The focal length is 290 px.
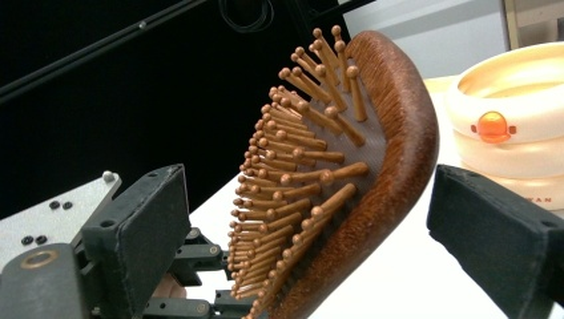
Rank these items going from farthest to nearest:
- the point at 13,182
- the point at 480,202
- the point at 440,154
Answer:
1. the point at 13,182
2. the point at 440,154
3. the point at 480,202

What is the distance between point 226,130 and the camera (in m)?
1.433

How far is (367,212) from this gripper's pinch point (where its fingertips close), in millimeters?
39

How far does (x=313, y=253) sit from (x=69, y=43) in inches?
50.03

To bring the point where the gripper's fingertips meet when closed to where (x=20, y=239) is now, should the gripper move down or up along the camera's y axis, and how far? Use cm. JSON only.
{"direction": "down", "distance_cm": 3.3}

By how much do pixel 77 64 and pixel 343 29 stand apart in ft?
3.686

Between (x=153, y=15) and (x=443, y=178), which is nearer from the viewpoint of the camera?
(x=443, y=178)

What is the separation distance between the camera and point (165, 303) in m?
0.173

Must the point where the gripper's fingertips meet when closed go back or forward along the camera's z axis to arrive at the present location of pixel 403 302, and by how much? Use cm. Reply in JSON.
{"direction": "forward", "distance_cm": 10.1}

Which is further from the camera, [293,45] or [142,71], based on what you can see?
[293,45]

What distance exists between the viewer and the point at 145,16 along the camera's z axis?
113.2 cm

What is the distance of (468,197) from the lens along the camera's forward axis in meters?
0.080

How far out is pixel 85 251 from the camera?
0.062 m

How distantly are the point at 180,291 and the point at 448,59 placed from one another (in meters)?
1.550

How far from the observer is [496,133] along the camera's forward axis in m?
0.193

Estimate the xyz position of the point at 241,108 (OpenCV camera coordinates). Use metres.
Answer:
(-0.198, -0.263, 1.459)

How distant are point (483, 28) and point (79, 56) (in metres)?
1.582

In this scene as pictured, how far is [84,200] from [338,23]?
1.429m

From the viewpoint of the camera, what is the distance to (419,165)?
0.070 meters

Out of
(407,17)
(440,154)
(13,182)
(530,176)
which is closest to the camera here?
(530,176)

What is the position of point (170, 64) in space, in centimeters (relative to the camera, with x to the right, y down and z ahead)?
(-47.0, -41.1, 123.2)

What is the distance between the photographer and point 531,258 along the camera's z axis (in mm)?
62

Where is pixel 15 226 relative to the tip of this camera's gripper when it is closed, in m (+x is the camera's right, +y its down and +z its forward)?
(-0.151, 0.027, 0.041)

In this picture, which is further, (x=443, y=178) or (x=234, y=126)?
(x=234, y=126)

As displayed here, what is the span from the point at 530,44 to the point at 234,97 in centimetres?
134.5

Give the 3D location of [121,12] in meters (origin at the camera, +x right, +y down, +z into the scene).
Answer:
(-0.605, -0.563, 1.090)

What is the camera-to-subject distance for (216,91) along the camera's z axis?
137.4cm
